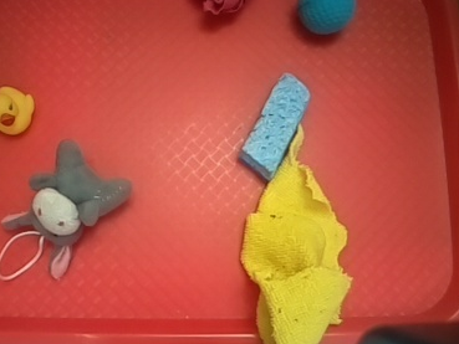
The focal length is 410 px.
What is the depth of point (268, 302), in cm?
23.7
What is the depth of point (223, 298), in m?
0.285
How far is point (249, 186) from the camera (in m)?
0.291
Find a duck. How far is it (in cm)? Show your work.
Pixel: (9, 109)
Endpoints: (2, 131), (19, 90)
Span in pixels = √((19 - 2)² + (131 - 90)²) = 44 px
Actual span ≈ 3.1 cm
Depth = focal length × actual span / span in pixels = 410 × 3.1 / 44 = 28.9 cm
